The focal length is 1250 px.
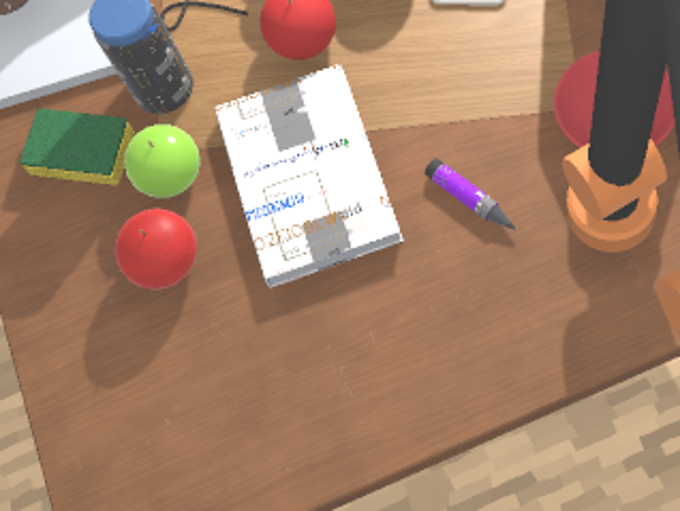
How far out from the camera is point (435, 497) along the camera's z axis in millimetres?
1695

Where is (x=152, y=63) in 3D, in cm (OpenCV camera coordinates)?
(-17.0, -17.6, 114.2)

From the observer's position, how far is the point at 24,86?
124.8cm

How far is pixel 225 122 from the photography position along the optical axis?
1.185m

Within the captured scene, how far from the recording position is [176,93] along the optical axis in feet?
3.936

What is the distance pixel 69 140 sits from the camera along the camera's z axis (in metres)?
1.201

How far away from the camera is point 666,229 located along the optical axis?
3.597ft

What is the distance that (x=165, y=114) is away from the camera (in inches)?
48.30

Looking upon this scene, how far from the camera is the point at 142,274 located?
111.1cm

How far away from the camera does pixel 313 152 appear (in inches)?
45.58
